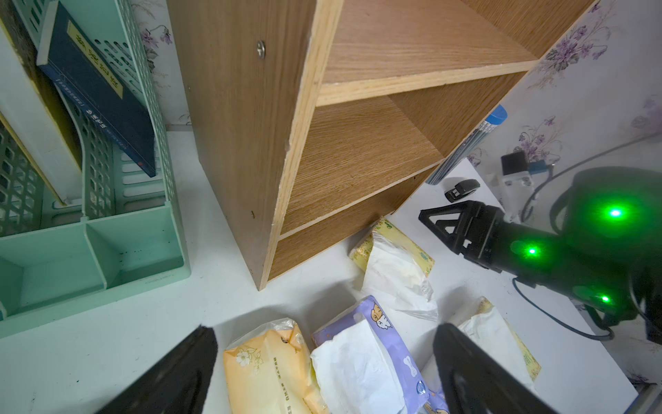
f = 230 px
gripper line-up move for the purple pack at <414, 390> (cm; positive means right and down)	(11.4, 25.0)
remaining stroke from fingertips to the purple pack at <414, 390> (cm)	10.4
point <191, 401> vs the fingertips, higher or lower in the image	lower
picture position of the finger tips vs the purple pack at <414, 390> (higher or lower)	higher
